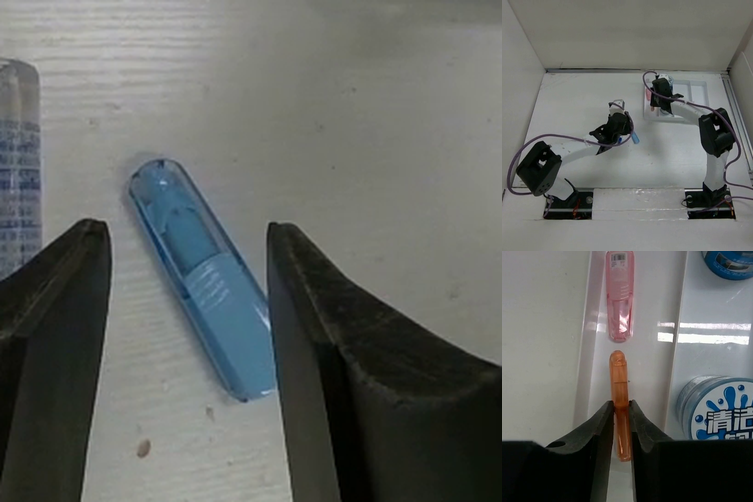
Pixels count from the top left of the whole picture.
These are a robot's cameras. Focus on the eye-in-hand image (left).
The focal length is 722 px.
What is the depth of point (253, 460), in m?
0.244
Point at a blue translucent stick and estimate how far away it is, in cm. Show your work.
Location: (201, 304)
Edge pixels: (151, 161), (270, 393)
Apparent size = sqrt((270 - 151)^2 + (393 - 161)^2) = 261 px
Real size: about 8.6 cm
Depth = focal length * real size / apparent size = 722 * 8.6 / 261 = 23.8 cm
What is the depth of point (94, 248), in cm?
13.2
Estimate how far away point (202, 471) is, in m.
0.238
